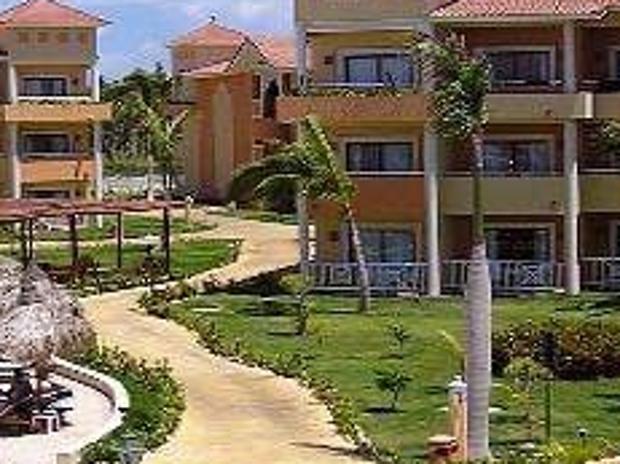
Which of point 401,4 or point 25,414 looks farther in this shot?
point 401,4

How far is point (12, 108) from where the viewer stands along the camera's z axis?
6218 centimetres

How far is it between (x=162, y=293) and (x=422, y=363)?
11.8 meters

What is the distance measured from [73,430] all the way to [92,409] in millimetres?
1790

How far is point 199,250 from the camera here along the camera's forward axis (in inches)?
2232

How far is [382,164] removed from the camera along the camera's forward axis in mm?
45212

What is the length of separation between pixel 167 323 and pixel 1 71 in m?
28.0

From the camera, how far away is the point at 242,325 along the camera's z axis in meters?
37.9

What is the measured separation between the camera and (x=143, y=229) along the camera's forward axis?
2656 inches

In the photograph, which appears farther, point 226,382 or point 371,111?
point 371,111

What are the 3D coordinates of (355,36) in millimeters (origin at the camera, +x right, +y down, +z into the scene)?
(1297, -5566, 44750)

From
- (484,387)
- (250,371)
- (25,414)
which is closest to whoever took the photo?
(484,387)

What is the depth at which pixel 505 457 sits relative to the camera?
22.9m

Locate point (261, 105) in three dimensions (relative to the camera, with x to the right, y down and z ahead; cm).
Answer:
(-242, -632, 7889)

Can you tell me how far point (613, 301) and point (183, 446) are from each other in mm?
19352

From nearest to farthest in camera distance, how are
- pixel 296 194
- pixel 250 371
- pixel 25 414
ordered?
1. pixel 25 414
2. pixel 250 371
3. pixel 296 194

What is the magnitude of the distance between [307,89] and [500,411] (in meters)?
19.7

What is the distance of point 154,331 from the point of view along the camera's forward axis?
37358 millimetres

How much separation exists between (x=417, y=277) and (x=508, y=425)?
1843 centimetres

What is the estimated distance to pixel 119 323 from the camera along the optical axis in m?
38.7

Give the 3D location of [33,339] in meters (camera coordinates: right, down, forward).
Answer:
(-4.65, 1.81, 26.53)

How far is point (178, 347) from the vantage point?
114 ft

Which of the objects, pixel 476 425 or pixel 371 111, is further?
pixel 371 111
